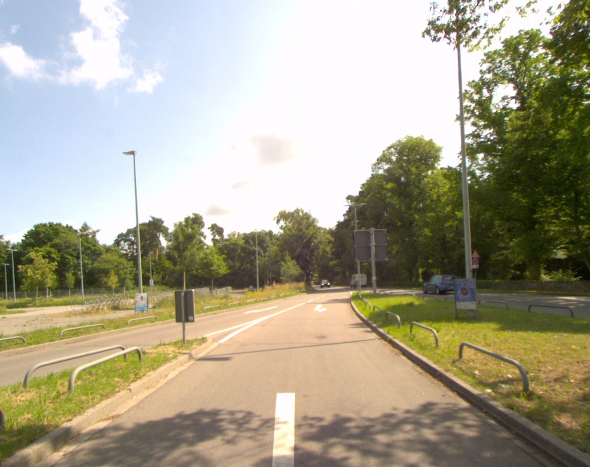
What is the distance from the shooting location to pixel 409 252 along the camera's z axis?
62643mm

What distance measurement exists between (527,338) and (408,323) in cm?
392

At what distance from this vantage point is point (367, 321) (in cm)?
1328

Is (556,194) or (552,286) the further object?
(552,286)

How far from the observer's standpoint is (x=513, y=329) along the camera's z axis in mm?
9317

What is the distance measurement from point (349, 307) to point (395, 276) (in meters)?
47.7

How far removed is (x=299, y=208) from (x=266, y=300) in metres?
48.0

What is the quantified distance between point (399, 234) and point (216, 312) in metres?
39.5

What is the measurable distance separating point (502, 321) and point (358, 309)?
303 inches

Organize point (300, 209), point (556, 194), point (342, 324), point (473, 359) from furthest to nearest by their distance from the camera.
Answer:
point (300, 209) > point (556, 194) > point (342, 324) > point (473, 359)

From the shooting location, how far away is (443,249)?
4683 cm

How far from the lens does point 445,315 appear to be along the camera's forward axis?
12533mm

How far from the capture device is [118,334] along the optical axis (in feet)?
43.3

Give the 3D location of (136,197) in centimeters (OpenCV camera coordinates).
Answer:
(-824, -179, 2021)

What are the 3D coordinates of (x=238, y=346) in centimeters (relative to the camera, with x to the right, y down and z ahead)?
(-143, 289, 947)

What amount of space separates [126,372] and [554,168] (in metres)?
28.2

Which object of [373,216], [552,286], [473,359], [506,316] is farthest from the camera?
[373,216]

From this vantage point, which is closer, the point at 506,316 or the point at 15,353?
the point at 15,353

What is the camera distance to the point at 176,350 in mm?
8188

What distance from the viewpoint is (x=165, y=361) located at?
7201 mm

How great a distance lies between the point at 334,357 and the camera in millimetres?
7999

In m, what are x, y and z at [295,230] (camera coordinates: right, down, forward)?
(0.21, -0.42, 74.68)

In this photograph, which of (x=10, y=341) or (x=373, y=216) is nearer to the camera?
(x=10, y=341)
